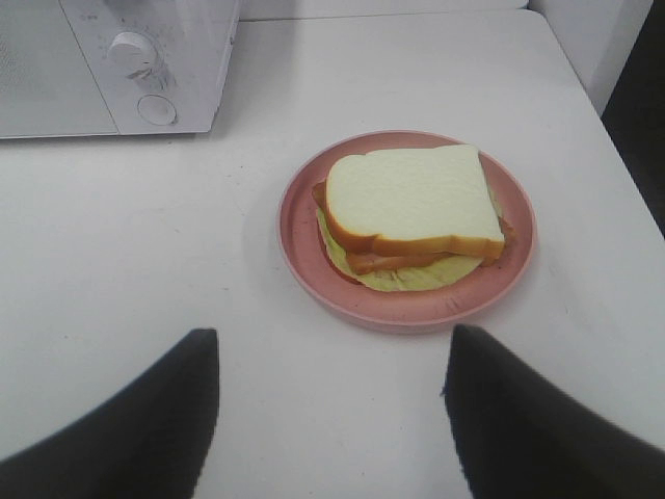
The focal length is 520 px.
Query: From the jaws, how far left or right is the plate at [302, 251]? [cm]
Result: Should be 1.9 centimeters left.
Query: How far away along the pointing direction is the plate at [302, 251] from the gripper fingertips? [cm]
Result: The plate at [302, 251] is 30.0 centimeters ahead.
